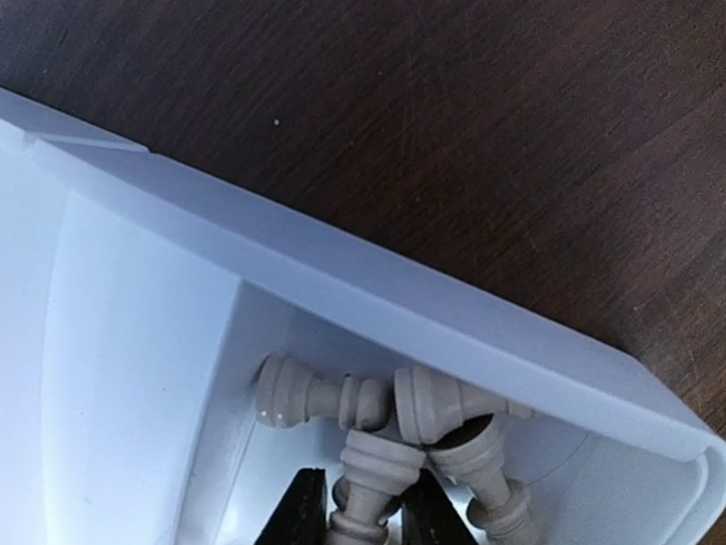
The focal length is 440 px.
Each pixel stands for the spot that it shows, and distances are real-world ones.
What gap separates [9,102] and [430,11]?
11.6cm

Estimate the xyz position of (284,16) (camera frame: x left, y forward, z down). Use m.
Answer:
(0.019, 0.091, -0.061)

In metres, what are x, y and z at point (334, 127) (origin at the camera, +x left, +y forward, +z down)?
(0.006, 0.093, -0.032)

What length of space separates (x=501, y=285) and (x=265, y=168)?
58 millimetres

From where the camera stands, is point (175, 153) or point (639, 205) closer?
point (639, 205)

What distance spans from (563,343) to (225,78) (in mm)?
94

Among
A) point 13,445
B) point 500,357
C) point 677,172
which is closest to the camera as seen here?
point 500,357

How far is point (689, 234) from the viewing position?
3.10 inches

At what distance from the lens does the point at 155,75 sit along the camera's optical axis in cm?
10.1

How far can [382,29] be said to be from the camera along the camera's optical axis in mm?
87

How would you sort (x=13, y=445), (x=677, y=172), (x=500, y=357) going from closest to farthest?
(x=500, y=357), (x=677, y=172), (x=13, y=445)

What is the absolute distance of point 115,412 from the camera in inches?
4.57

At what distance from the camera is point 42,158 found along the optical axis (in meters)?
0.06

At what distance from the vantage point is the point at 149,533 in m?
0.12

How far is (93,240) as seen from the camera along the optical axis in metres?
0.11

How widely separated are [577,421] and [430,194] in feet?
0.18

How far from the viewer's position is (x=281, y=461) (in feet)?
0.34

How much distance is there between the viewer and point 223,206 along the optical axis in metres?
0.07

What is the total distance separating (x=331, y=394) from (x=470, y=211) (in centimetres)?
4.7

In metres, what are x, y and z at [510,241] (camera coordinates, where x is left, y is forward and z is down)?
(-0.031, 0.088, -0.006)

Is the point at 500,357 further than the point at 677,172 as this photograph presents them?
No

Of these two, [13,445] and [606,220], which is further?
[13,445]

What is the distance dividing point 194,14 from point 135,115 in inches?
1.25
